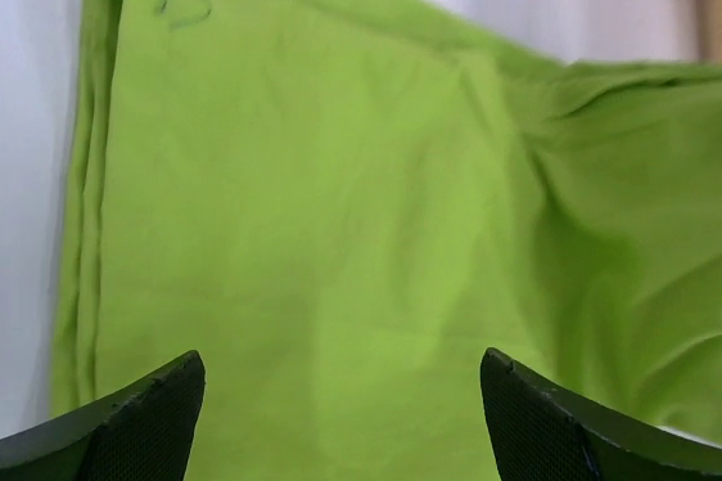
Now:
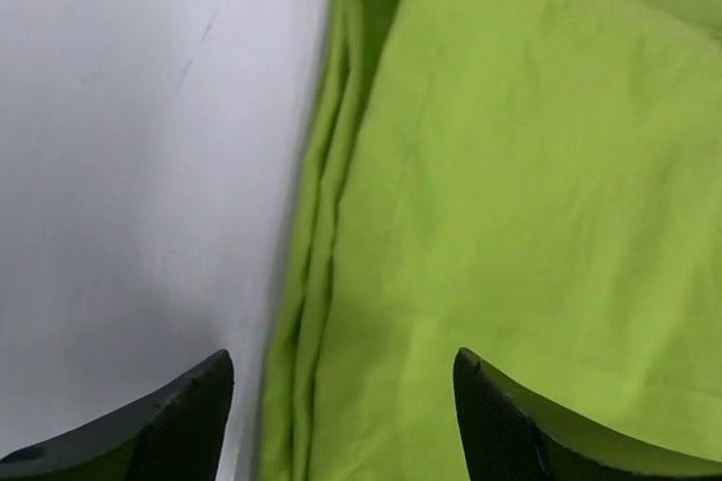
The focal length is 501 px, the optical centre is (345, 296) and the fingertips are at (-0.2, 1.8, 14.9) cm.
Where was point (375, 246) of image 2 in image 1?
[140, 242]
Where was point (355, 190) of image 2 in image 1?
[112, 196]
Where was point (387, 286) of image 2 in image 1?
[158, 274]
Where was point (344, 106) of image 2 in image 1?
[94, 131]
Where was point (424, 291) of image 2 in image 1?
[197, 276]
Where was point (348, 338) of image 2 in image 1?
[123, 321]
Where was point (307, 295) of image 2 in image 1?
[80, 288]
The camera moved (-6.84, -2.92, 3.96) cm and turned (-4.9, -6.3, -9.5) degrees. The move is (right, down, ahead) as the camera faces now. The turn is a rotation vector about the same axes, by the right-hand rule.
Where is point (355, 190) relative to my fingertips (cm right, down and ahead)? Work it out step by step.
Match in image 1: (112, 196)
Lens distortion: small
Without the rotation = (112, 196) rotated by (4.9, 6.3, 9.5) degrees = (194, 124)
Disparity in x = 194 - 355 = -161 px
Pixels from centre = 194 - 345 = -151 px
Depth = (focal length * move right - pixels from centre * move ahead) / disparity = (501 * (-6.84) - (-151) * 3.96) / (-161) = (-3426.84 - (-597.96)) / (-161) = -2828.88 / (-161) = 17.6 cm
Right of the camera = (x - centre x) * depth / focal length = (355 - 345) * 17.6 / 501 = 0.4 cm
Down from the camera = (y - centre y) * depth / focal length = (190 - 296) * 17.6 / 501 = -3.7 cm
Offset = (right, down, depth) - fingertips = (0.4, -3.7, 17.6) - (-0.2, 1.8, 14.9) = (0.6, -5.5, 2.7) cm
If I closed now, would that point be between the fingertips? no
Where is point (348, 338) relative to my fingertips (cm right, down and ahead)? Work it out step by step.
Match in image 1: (123, 321)
Lens distortion: small
Without the rotation = (123, 321) rotated by (4.9, 6.3, 9.5) degrees = (188, 247)
Disparity in x = 188 - 348 = -160 px
Pixels from centre = 188 - 345 = -157 px
Depth = (focal length * move right - pixels from centre * move ahead) / disparity = (501 * (-6.84) - (-157) * 3.96) / (-160) = (-3426.84 - (-621.72)) / (-160) = -2805.12 / (-160) = 17.5 cm
Right of the camera = (x - centre x) * depth / focal length = (348 - 345) * 17.5 / 501 = 0.1 cm
Down from the camera = (y - centre y) * depth / focal length = (338 - 296) * 17.5 / 501 = 1.5 cm
Offset = (right, down, depth) - fingertips = (0.1, 1.5, 17.5) - (-0.2, 1.8, 14.9) = (0.3, -0.3, 2.6) cm
If I closed now, would that point be between the fingertips? no
